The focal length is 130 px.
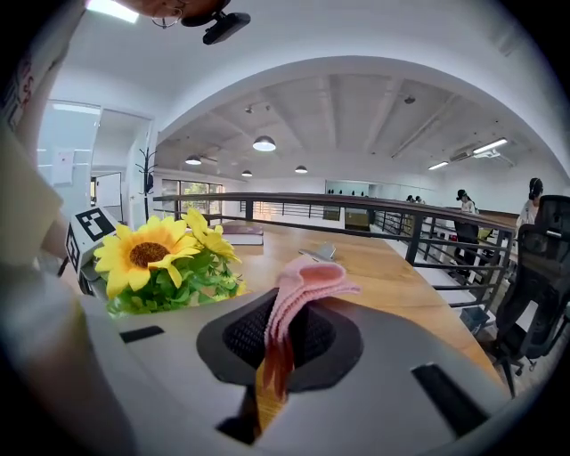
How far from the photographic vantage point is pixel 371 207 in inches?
29.58

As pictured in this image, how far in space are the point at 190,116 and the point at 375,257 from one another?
2.49 meters

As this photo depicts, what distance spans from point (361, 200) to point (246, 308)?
0.88m

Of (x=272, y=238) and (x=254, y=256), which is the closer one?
(x=254, y=256)

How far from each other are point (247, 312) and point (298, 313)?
0.117 ft

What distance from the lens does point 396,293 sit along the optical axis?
0.24m

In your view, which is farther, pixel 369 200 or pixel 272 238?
pixel 369 200

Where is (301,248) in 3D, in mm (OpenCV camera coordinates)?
(60, 89, 498)

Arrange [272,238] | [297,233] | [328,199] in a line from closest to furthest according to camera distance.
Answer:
[272,238] → [297,233] → [328,199]

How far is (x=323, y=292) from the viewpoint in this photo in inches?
3.23

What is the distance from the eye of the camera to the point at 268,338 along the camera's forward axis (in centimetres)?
8.0

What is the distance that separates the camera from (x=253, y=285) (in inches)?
10.76

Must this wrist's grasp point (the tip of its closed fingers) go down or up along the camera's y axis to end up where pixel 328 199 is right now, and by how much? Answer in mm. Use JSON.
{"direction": "up", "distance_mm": 222}

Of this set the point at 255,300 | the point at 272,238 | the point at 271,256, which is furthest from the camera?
the point at 272,238

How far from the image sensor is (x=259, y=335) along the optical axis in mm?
78

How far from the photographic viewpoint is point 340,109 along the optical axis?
2.82 meters

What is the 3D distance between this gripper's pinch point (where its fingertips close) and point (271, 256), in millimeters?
329

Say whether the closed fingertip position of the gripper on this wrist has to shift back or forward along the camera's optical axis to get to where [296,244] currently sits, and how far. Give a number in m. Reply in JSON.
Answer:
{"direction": "forward", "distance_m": 0.441}

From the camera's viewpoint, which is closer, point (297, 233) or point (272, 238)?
point (272, 238)

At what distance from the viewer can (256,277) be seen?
0.31 meters

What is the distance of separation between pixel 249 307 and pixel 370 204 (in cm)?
88.2

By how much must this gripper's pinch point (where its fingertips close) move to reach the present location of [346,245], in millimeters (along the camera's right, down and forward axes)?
(281, 38, 462)

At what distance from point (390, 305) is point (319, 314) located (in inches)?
10.23

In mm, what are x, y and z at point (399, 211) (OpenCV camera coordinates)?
(707, -84, 690)

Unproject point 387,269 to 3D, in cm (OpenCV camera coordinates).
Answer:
(31.9, 13.8, 35.1)

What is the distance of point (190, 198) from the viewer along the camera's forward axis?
138.9cm

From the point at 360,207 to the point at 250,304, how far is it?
34.43 inches
